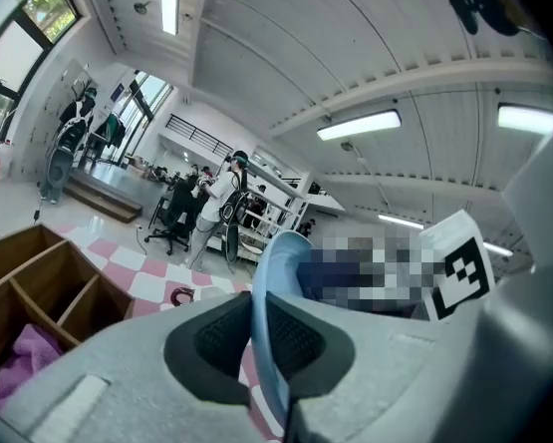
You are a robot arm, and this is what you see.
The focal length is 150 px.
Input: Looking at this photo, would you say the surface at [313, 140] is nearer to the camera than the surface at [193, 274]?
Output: No
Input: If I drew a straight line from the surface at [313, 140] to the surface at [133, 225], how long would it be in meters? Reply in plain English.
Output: ~3.54 m
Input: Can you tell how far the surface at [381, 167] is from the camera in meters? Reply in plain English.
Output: About 2.58 m from the camera.
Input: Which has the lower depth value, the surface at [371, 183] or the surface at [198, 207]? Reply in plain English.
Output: The nearer one is the surface at [198, 207].
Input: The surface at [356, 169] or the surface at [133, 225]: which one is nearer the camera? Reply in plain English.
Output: The surface at [133, 225] is nearer.
